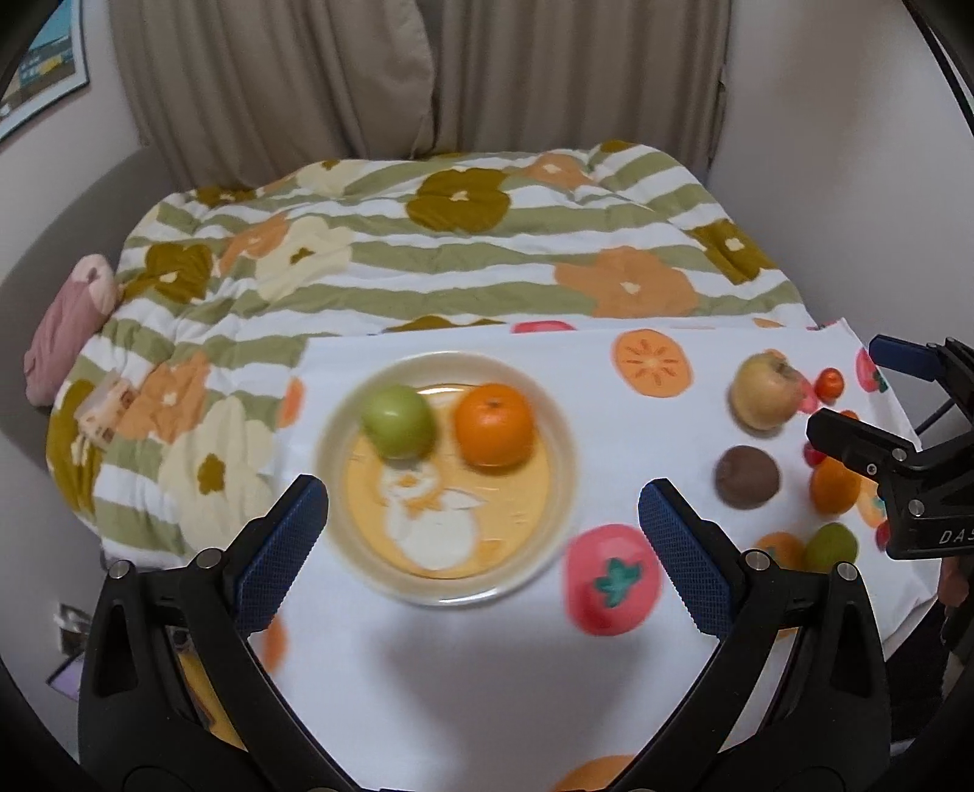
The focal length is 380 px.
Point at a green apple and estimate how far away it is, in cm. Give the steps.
Pixel: (397, 416)
Endpoints: (390, 386), (405, 458)
Span in pixels = √((405 - 390)² + (458 - 386)²) = 74 px
True span ≈ 5.2 cm
Depth = focal length × true span / span in pixels = 380 × 5.2 / 74 = 26.7 cm
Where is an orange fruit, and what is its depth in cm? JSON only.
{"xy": [651, 361], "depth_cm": 34.0}
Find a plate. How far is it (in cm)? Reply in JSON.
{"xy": [434, 529], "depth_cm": 24.7}
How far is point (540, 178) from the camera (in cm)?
91.4
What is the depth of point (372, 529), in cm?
24.5
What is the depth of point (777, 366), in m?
0.258
